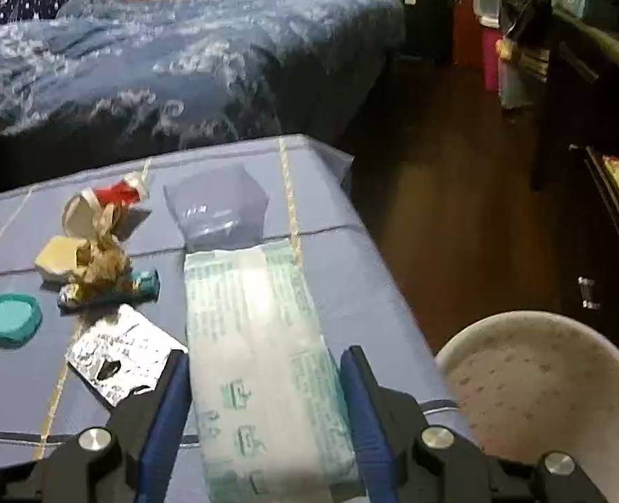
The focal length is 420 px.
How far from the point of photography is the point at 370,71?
1.530m

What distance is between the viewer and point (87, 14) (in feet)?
5.949

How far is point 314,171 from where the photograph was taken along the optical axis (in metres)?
0.412

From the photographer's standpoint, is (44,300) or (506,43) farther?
(506,43)

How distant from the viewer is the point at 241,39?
2.097 ft

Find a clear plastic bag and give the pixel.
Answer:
[219,208]

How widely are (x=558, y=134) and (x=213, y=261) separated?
1.183m

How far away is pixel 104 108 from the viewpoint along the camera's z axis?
0.552m

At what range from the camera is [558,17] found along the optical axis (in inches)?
35.65

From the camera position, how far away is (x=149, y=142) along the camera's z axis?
543mm

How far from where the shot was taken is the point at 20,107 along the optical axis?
618 mm

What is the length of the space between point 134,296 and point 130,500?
236 mm

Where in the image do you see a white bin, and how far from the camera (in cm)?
[552,393], 37.6 cm

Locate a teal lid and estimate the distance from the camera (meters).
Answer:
(12,319), 0.251 meters

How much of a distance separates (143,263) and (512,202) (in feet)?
4.102

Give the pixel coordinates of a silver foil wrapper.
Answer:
(120, 355)

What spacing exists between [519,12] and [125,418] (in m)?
1.809

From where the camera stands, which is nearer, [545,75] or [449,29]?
[545,75]

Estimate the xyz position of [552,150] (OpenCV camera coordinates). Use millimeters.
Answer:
(727, -294, 1078)

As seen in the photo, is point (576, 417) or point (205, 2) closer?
point (576, 417)

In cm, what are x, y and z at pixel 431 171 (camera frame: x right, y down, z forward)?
(43.6, -28.3, 144.4)
